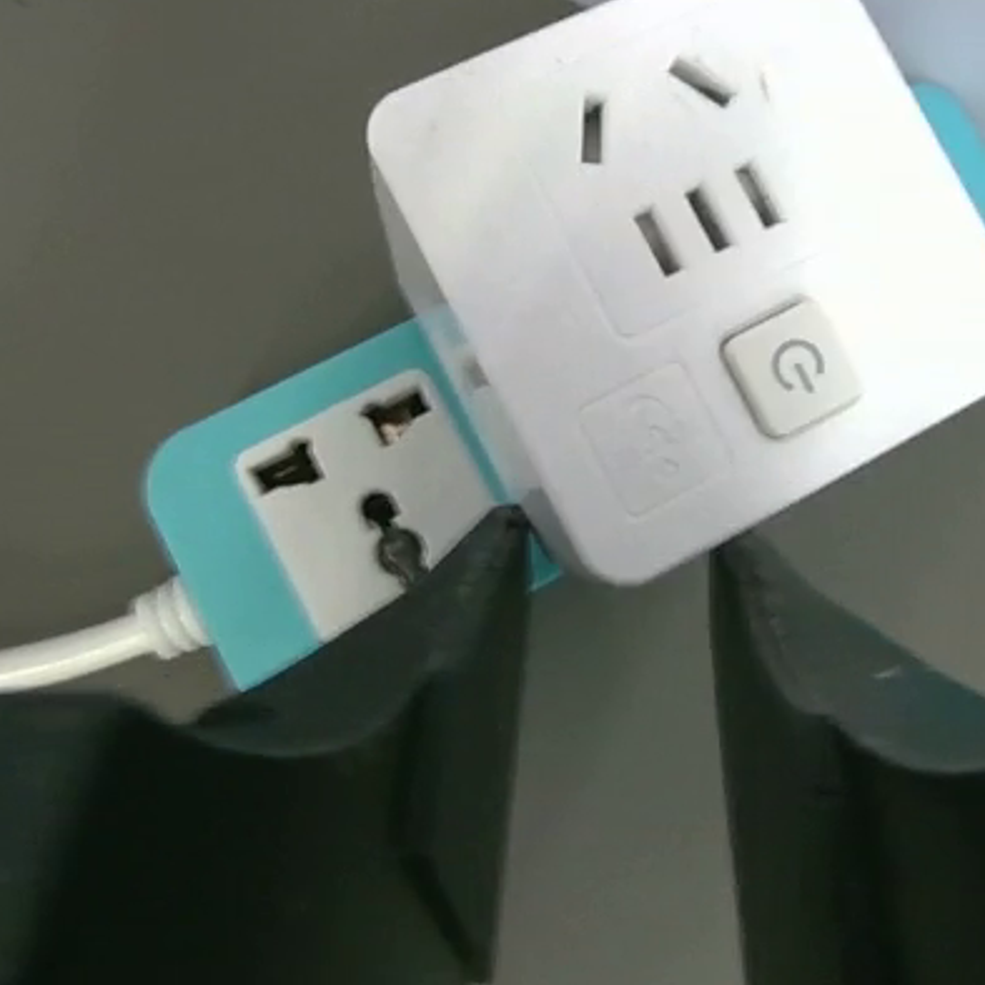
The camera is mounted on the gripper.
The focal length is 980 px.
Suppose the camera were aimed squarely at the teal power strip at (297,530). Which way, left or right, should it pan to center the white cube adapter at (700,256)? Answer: right
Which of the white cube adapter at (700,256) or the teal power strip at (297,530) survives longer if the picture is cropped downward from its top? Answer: the teal power strip
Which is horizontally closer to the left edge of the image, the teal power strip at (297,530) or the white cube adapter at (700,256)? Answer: the teal power strip
